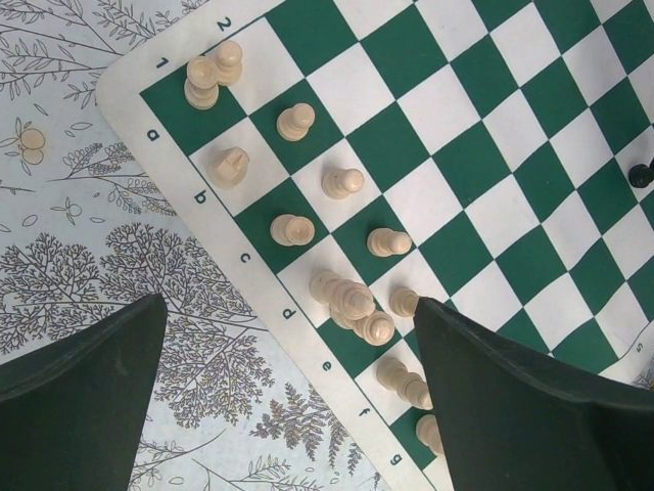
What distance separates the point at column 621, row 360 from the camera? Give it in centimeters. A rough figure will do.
30

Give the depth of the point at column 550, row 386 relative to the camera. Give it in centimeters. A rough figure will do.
8

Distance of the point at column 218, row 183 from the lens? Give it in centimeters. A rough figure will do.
21

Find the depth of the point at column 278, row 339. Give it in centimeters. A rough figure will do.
23

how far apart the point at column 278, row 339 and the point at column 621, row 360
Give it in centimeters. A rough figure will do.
23

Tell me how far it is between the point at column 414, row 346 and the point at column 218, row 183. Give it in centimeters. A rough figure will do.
14

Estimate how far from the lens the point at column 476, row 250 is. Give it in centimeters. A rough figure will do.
27

